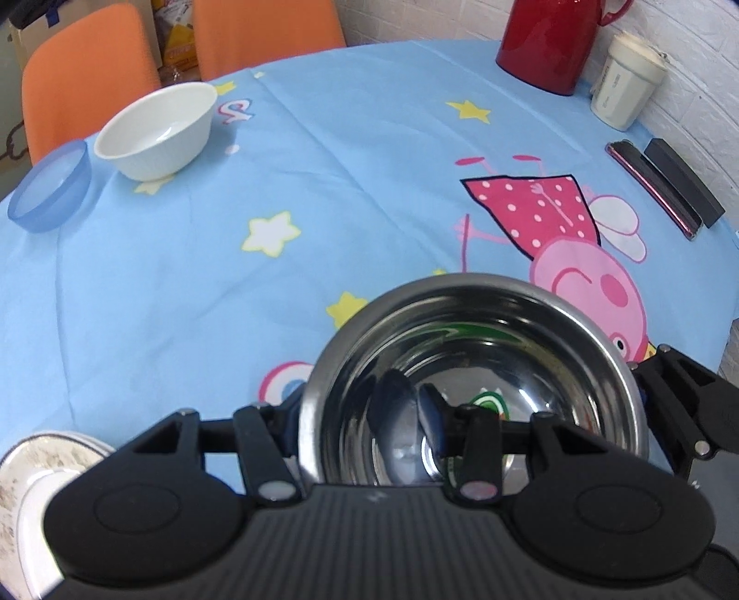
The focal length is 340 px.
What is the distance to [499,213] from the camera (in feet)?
0.793

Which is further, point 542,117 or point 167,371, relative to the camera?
point 542,117

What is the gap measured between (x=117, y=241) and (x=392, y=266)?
20.8cm

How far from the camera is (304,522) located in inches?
2.03

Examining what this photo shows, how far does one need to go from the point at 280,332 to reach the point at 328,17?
35.29 inches

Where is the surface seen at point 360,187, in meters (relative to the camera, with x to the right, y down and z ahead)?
(-0.015, -0.088, 0.241)

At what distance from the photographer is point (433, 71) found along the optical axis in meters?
0.368

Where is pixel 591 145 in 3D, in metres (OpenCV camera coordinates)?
(0.257, -0.200, 0.329)

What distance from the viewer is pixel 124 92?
18.63 inches

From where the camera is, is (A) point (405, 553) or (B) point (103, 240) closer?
(A) point (405, 553)

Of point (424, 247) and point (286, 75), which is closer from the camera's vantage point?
point (424, 247)

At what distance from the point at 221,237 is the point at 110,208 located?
4.98 inches

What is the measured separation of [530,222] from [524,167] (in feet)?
0.249

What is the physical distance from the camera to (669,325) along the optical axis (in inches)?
8.36

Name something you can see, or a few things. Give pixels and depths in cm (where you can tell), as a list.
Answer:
- white bowl (156, 134): 24.8 cm
- red thermos (549, 41): 33.1 cm
- blue bowl (50, 189)
- steel bowl (530, 369): 15.5 cm
- white cup (623, 87): 31.3 cm
- patterned dish (41, 466)

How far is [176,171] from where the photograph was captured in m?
0.230

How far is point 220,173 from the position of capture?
9.38 inches

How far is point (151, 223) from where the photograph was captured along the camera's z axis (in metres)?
0.210
